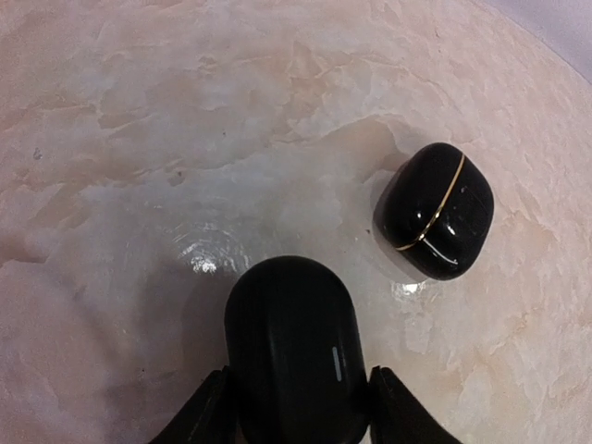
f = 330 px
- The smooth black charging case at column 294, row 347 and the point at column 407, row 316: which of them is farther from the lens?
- the point at column 407, row 316
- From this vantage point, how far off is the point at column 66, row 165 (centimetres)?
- ~9.8 cm
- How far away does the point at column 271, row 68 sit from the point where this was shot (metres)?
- ~0.130 m
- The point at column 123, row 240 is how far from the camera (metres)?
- ~0.099 m
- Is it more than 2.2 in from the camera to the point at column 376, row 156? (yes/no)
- yes
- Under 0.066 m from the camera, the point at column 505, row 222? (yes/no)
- no
